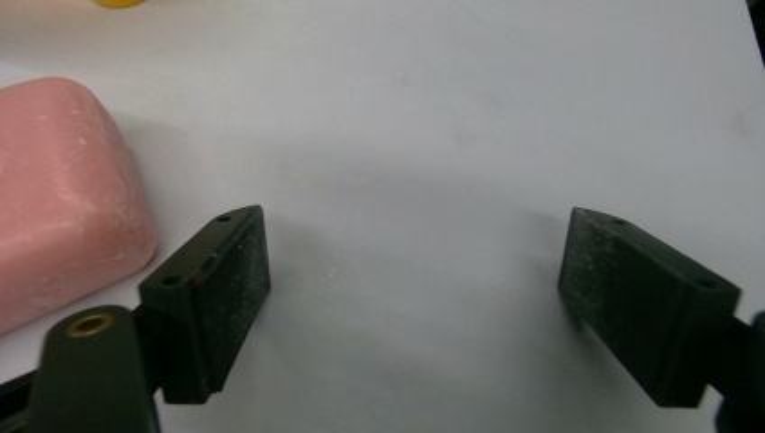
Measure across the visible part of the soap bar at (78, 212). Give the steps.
Real size: about 5.4 cm
Endpoints: (78, 83), (78, 296)
Apparent size = 296 - 83 = 213 px
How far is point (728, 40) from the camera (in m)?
0.149
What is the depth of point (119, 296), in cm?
10.1
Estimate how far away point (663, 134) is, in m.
0.129
